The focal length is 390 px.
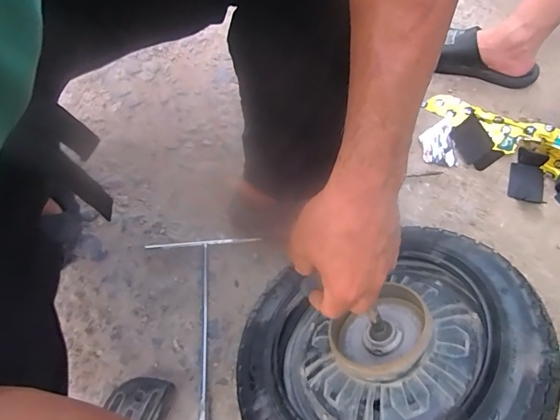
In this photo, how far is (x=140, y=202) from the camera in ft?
2.307

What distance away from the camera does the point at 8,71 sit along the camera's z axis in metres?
0.249

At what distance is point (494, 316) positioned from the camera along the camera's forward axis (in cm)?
40.7

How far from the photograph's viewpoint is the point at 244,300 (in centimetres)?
62.4

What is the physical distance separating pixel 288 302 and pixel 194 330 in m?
0.164

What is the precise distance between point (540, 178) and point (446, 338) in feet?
1.474

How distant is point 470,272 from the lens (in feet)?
1.498

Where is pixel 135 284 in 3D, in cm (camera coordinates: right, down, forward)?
(-22.6, 11.8, 63.9)

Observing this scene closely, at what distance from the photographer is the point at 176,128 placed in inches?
30.68

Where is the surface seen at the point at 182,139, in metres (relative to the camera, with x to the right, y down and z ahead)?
(-0.185, -0.135, 0.769)

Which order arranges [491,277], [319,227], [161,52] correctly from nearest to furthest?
[319,227] → [491,277] → [161,52]

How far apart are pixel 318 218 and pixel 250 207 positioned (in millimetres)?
396

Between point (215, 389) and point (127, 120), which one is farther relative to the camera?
point (127, 120)

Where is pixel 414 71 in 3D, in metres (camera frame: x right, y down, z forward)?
(0.086, -0.088, 0.240)

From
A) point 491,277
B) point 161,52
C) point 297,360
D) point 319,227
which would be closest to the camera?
point 319,227

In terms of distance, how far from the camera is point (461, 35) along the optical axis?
0.768 metres

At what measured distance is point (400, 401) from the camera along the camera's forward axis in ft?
1.285

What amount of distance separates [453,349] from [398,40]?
1.094 ft

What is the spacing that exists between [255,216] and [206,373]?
251mm

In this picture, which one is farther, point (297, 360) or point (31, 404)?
point (297, 360)

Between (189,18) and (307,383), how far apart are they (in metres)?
0.449

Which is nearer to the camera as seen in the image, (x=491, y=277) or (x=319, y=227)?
(x=319, y=227)

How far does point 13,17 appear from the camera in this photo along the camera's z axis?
0.228 meters
